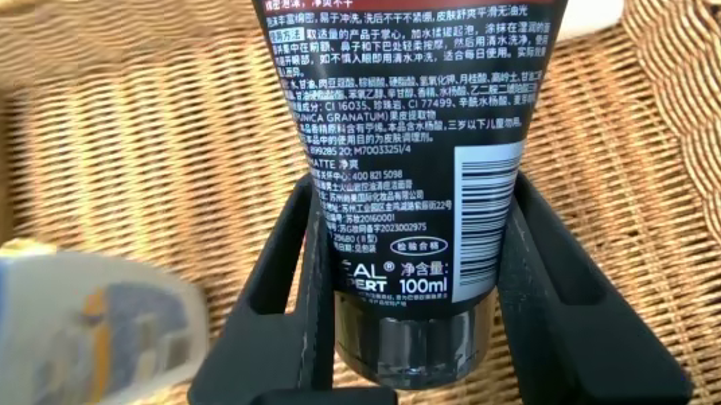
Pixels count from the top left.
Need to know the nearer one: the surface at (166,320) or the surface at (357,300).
the surface at (357,300)
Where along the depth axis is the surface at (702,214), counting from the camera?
22.9 cm
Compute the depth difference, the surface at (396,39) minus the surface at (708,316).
-14.7 cm
